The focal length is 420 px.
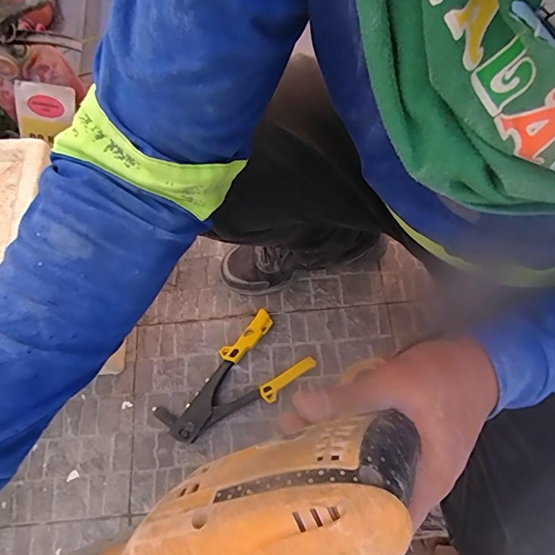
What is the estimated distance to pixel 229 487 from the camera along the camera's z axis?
0.200 metres

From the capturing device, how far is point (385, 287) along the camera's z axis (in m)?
0.773

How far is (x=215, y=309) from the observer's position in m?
0.766

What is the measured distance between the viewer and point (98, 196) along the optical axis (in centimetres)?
23.9

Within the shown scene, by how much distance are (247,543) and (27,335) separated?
0.146 metres

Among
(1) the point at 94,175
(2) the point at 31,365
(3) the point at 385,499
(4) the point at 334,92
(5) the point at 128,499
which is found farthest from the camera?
(5) the point at 128,499

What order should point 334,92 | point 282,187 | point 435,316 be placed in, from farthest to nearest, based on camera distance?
point 435,316
point 282,187
point 334,92

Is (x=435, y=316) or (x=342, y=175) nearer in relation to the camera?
(x=342, y=175)

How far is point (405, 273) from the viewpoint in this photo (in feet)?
2.545

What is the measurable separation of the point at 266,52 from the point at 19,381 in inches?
8.23

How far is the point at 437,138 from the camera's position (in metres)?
0.182

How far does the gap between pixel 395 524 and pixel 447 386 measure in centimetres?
8.4

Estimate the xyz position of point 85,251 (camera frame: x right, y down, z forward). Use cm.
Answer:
(-10.6, -1.4, 23.2)

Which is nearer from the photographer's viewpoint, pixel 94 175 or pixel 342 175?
pixel 94 175

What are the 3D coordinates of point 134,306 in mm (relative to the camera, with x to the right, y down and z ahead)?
(-89, 18, 263)

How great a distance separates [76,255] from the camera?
0.230m

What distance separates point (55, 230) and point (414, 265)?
2.178ft

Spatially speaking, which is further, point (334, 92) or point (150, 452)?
point (150, 452)

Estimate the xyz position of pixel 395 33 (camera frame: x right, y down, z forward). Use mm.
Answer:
(48, -99, 170)

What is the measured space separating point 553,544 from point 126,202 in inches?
16.96

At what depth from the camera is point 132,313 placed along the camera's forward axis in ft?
0.865

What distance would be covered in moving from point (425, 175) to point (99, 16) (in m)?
1.263

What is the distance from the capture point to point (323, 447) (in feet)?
0.670
